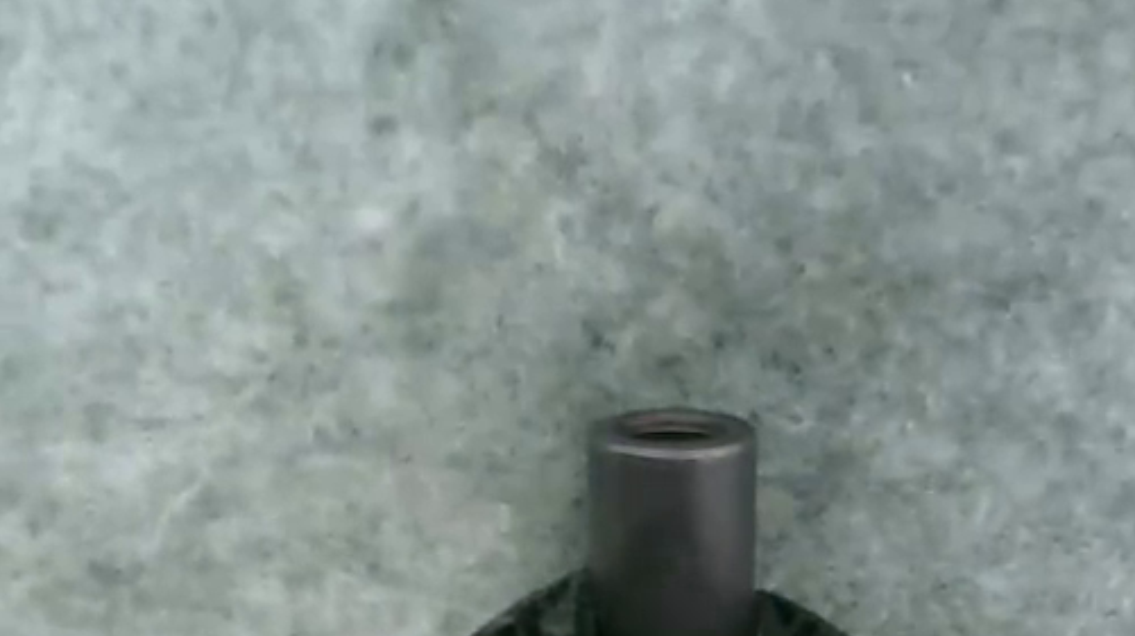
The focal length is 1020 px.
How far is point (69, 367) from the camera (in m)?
0.123
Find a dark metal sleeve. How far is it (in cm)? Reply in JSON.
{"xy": [673, 471], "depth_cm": 10.7}
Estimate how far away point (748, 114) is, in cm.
11.9
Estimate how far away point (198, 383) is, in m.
0.123
